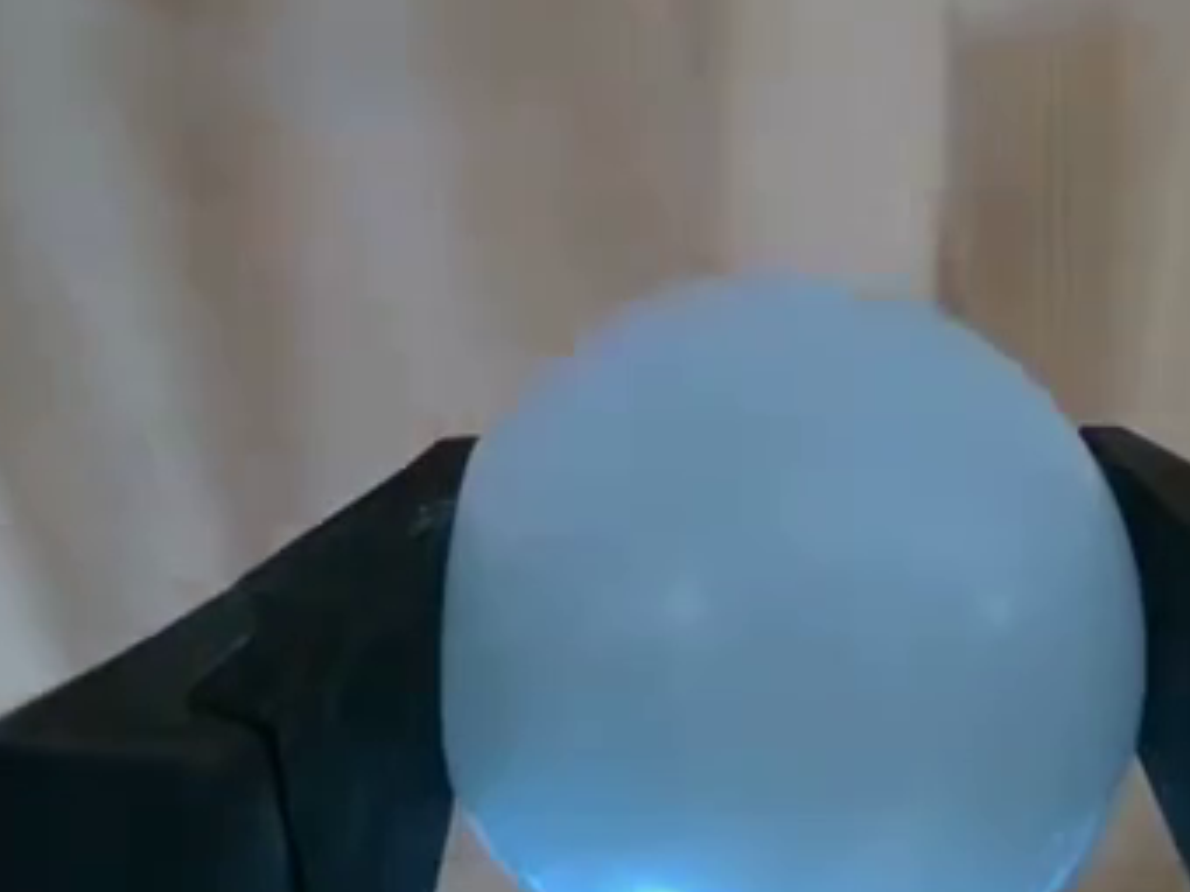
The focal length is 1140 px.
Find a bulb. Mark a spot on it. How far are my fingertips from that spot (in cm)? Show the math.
Where the fingertips would meet: pixel (802, 514), depth ~ 10.9 cm
Bulb: pixel (799, 627), depth ~ 7.8 cm
Ahead = object depth - fingertip depth = 7.8 - 10.9 = -3.1 cm
Right of the fingertips ~ -0.3 cm
Down from the fingertips ~ 0.2 cm
Straight-line distance = sqrt(ahead**2 + right**2 + down**2) = sqrt((-3.1)**2 + (-0.3)**2 + 0.2**2) = 3.1 cm
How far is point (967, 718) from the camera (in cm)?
7.8
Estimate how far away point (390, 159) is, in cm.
20.4
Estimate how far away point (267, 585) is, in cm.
7.3
